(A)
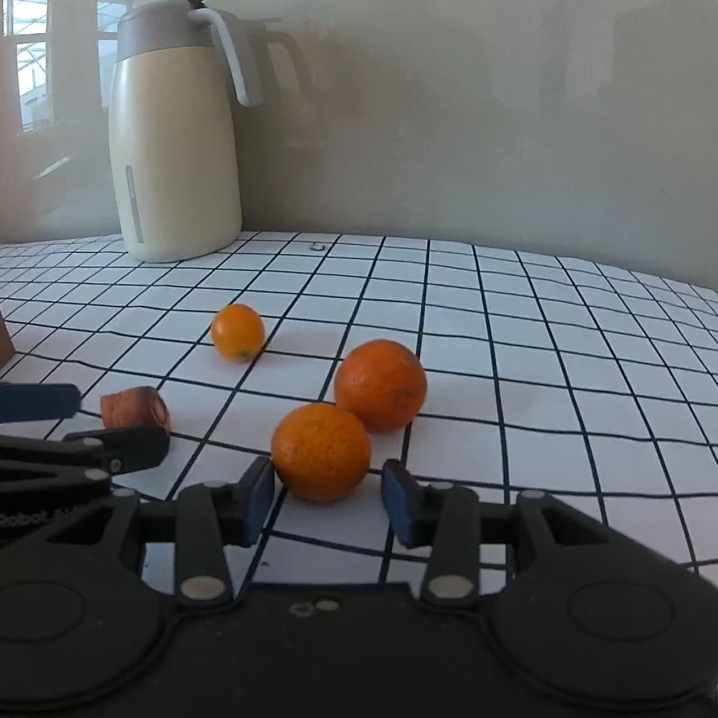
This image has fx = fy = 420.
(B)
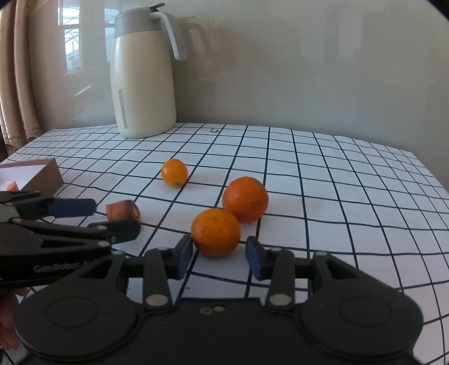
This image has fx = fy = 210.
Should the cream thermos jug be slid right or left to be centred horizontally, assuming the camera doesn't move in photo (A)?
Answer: Right
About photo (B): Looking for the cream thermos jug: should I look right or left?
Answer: Left
